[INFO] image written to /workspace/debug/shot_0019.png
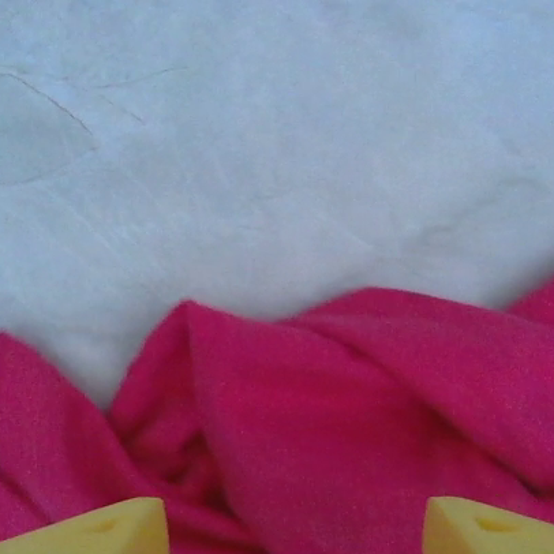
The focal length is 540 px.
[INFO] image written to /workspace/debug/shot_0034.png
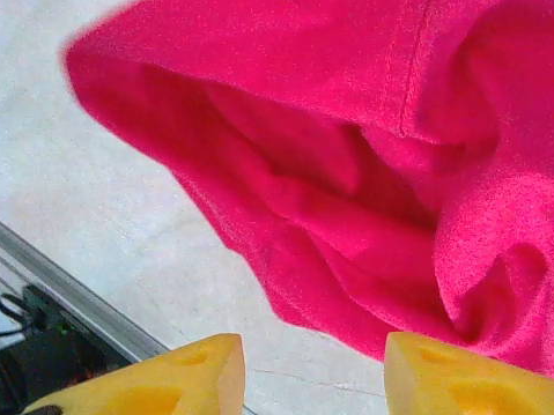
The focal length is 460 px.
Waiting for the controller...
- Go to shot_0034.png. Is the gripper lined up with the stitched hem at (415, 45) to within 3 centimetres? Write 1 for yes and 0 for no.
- 0
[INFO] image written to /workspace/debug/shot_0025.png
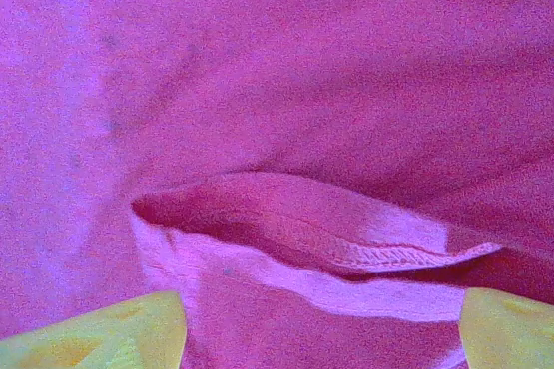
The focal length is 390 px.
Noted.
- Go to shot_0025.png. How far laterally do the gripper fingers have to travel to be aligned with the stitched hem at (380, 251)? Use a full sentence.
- The off-center distance of the stitched hem at (380, 251) from the gripper centerline is 1.6 centimetres to the right.
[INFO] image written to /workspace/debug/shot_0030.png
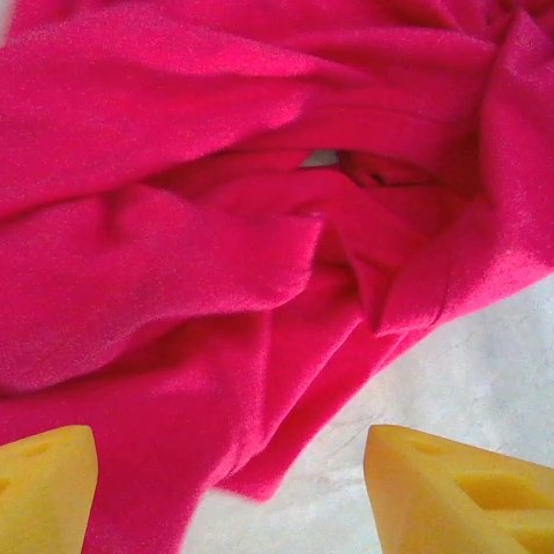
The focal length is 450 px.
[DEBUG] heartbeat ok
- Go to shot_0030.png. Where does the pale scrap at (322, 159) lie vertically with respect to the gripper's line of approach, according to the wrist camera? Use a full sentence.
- The vertical component of the pale scrap at (322, 159)'s offset from the gripper axis, in the wrist image, is 2.8 centimetres up.
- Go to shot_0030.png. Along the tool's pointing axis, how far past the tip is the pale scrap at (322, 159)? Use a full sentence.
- Depth-wise, along the approach, the pale scrap at (322, 159) lies in front of the fingers by 15.4 centimetres.
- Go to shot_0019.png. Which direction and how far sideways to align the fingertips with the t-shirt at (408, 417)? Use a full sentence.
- In the left-right direction, the t-shirt at (408, 417) is displaced from the claw by 3.6 centimetres to the right.
